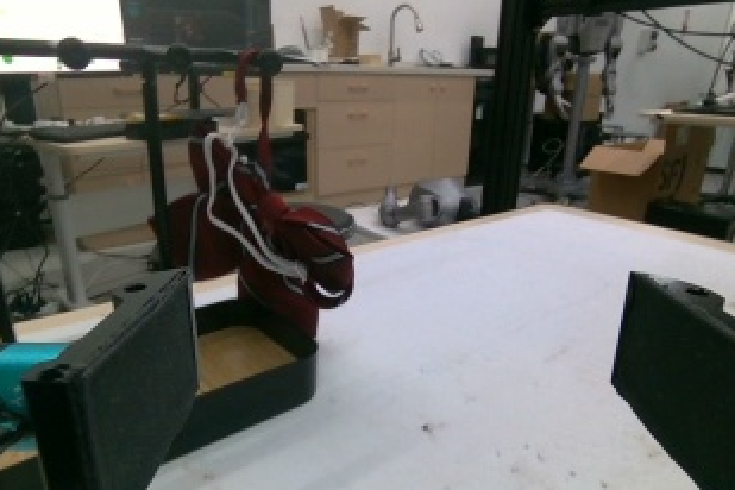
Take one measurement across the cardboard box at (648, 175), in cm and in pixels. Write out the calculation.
Physical size ≈ 49.6 cm
Edge pixels: (592, 191), (704, 160)
Size in the image = √((704 - 592)² + (191 - 160)²) = 116 px
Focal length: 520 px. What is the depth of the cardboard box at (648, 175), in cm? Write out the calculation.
Distance from the camera = focal length · physical size / size in the image = 520 · 49.6 / 116 = 222.3 cm
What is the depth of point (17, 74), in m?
1.42
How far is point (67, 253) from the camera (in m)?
1.69
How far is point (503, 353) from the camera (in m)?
0.36
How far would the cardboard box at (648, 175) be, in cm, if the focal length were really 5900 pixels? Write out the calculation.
Distance from the camera = focal length · physical size / size in the image = 5900 · 49.6 / 116 = 2522.8 cm
